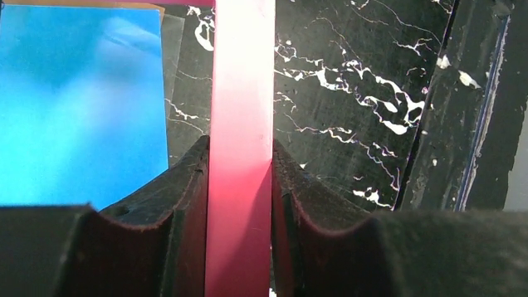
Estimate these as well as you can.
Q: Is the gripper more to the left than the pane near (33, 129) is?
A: no
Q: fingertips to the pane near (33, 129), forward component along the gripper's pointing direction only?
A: 45 millimeters
